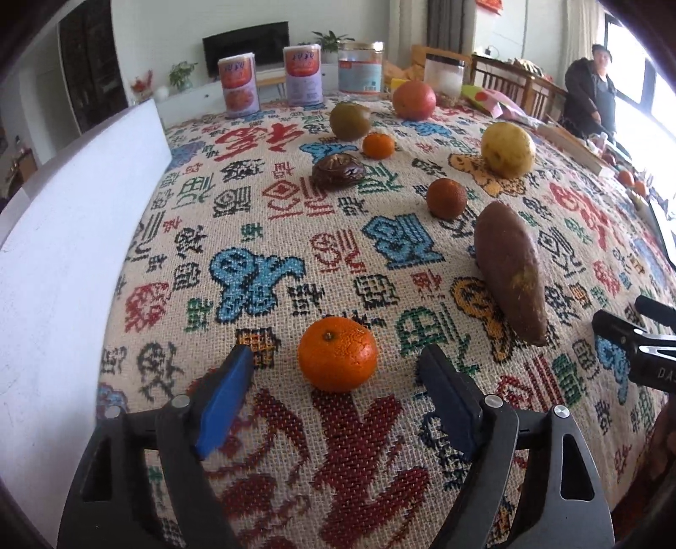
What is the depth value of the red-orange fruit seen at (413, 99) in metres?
0.293 m
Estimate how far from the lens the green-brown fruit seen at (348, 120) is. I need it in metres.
0.245 m
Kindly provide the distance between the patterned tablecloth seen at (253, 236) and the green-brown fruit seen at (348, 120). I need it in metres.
0.175 m
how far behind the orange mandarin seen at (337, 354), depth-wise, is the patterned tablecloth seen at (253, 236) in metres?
0.077 m
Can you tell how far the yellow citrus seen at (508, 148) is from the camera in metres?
0.194 m
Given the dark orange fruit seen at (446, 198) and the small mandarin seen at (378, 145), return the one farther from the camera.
The small mandarin
